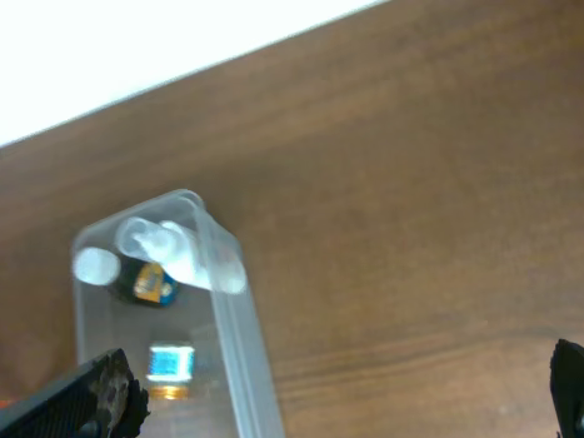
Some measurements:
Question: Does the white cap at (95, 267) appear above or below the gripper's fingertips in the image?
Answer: above

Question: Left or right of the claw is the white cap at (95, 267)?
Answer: left

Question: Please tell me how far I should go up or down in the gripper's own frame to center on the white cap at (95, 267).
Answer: down by 10.5cm

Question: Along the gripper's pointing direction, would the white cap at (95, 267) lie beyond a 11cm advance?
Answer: yes

